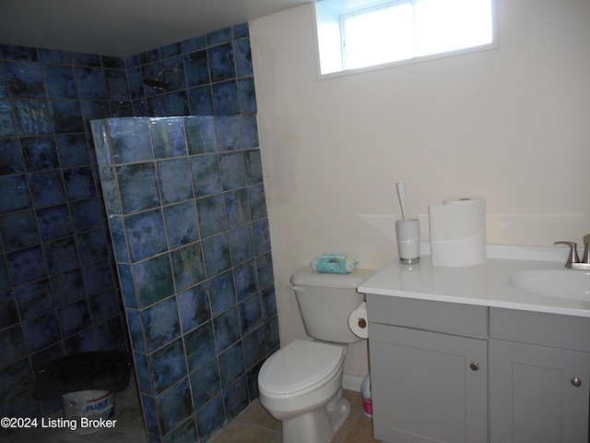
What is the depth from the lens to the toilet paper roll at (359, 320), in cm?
188.2
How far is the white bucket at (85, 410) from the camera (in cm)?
217.0
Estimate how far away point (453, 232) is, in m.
1.753
